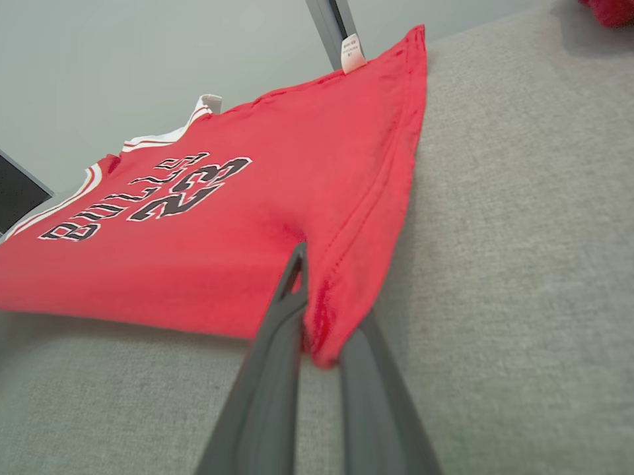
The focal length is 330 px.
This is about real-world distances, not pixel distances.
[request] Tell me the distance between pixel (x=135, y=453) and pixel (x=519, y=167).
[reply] 23.3 centimeters
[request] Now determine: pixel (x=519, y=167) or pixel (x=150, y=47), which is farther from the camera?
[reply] pixel (x=150, y=47)
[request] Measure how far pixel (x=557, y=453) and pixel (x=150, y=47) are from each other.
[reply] 81.2 centimeters
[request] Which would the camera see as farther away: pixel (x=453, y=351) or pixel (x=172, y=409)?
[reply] pixel (x=172, y=409)
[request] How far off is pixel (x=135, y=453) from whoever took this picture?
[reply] 15.1 centimeters
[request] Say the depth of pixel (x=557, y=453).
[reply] 9.2 centimeters
